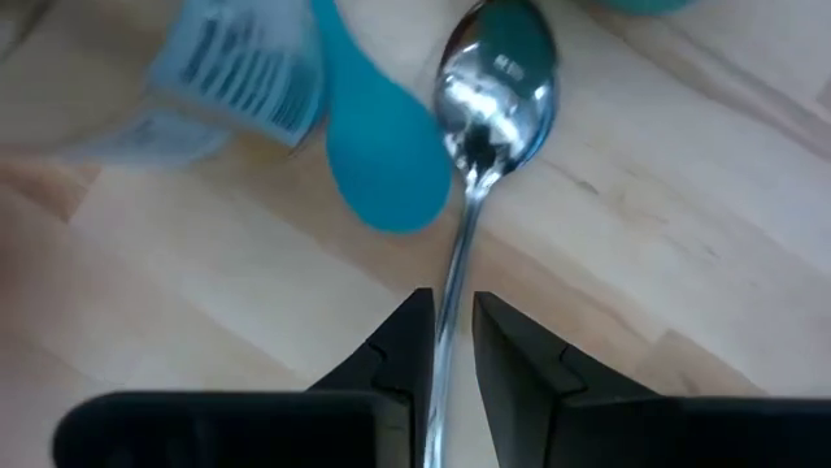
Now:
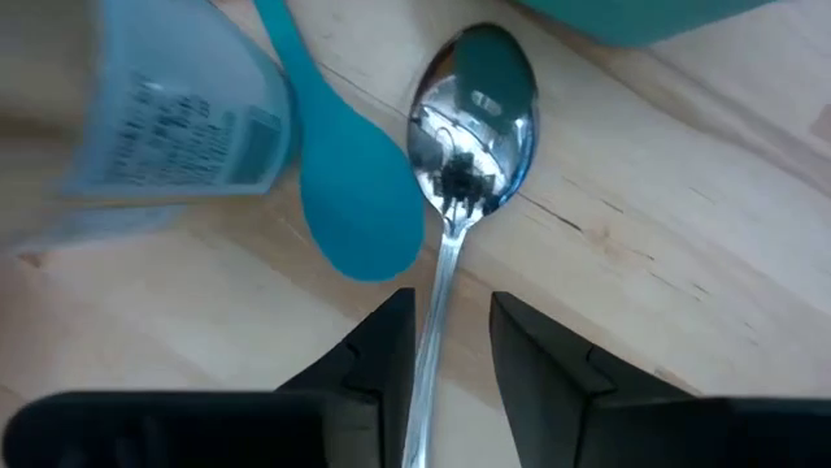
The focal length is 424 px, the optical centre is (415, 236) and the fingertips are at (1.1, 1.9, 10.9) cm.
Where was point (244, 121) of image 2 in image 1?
[289, 62]
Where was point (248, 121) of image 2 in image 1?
[291, 65]
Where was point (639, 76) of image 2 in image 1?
[656, 45]
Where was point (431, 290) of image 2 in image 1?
[452, 252]
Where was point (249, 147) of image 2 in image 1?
[288, 91]
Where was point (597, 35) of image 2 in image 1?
[618, 4]
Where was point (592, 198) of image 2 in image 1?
[609, 162]
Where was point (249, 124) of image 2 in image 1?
[291, 68]
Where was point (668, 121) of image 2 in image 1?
[682, 90]
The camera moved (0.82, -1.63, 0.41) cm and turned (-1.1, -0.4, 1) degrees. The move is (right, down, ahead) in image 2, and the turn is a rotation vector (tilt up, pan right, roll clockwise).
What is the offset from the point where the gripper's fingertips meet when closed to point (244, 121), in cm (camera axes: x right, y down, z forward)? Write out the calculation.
Match in image 1: (289, 62)
Lens distortion: small
With the camera's turn undone = (289, 62) rotated by (1.1, 0.4, -1) degrees = (288, 55)
Disparity in y = 55 - 121 = -66 px
Pixels from centre = 55 - 236 = -181 px
Depth = (focal length × move down - pixels from centre × move ahead) / disparity = (424 × (-1.63) - (-181) × 0.41) / (-66) = (-691.12 - (-74.21)) / (-66) = -616.91 / (-66) = 9.3 cm
Right of the camera = (x - centre x) × depth / focal length = (244 - 415) × 9.3 / 424 = -3.8 cm
Down from the camera = (y - centre y) × depth / focal length = (121 - 236) × 9.3 / 424 = -2.5 cm
From the fingertips = (right, down, depth) - fingertips = (-3.8, -2.5, 9.3) - (1.1, 1.9, 10.9) = (-4.9, -4.4, -1.6) cm
Between the fingers? no
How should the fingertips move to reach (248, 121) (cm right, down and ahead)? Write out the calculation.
Match in image 1: (291, 65)
Lens distortion: small
With the camera's turn undone = (291, 65) rotated by (1.1, 0.4, -1) degrees = (290, 58)
Disparity in y = 58 - 121 = -63 px
Pixels from centre = 58 - 236 = -178 px
Depth = (focal length × move down - pixels from centre × move ahead) / disparity = (424 × (-1.63) - (-178) × 0.41) / (-63) = (-691.12 - (-72.98)) / (-63) = -618.14 / (-63) = 9.8 cm
Right of the camera = (x - centre x) × depth / focal length = (248 - 415) × 9.8 / 424 = -3.9 cm
Down from the camera = (y - centre y) × depth / focal length = (121 - 236) × 9.8 / 424 = -2.7 cm
From the fingertips = (right, down, depth) - fingertips = (-3.9, -2.7, 9.8) - (1.1, 1.9, 10.9) = (-5.0, -4.6, -1.1) cm
Between the fingers? no
